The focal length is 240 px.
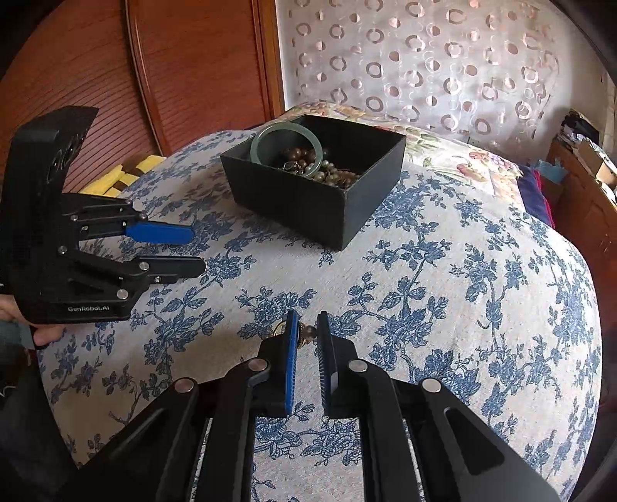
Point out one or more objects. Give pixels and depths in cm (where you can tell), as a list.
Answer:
- small gold earring [306,335]
- box [308,209]: 16.4 cm
- flowered cloth [462,309]: 13.9 cm

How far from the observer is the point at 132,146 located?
636 millimetres

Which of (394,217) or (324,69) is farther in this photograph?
(324,69)

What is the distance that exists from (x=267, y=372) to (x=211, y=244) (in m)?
0.15

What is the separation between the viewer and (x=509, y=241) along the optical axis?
0.17 meters

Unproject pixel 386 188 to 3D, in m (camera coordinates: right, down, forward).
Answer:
(0.073, -0.066, 0.203)

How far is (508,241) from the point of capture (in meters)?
0.17

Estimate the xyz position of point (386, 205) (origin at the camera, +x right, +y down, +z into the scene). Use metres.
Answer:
(0.074, -0.052, 0.211)

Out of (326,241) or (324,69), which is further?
(324,69)

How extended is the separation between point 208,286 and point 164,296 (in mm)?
40

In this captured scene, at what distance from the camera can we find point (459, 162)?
828 mm

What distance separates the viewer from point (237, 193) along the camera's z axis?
21.3cm

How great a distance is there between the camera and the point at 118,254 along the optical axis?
19.9 centimetres

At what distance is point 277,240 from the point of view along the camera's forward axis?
0.628 feet

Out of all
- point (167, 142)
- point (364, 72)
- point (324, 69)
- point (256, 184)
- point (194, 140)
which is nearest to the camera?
point (256, 184)

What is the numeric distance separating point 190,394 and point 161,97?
3.313 feet

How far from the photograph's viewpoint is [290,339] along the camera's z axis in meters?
0.10

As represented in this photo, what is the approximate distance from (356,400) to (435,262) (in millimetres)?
136
